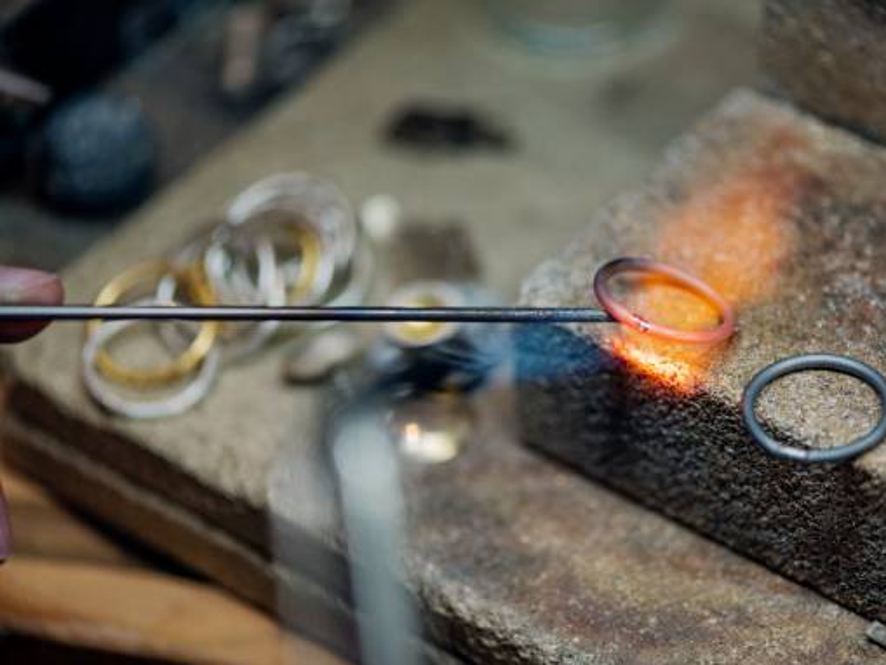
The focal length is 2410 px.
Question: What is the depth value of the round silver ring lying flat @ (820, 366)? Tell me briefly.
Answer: Somewhere near 332 mm.

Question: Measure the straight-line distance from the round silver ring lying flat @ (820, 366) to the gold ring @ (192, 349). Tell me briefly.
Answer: roughly 107 mm

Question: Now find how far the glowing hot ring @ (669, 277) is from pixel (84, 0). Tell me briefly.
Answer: Best guess: 145 mm.

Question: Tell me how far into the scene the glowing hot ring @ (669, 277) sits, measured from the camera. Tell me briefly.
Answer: Its depth is about 345 mm.

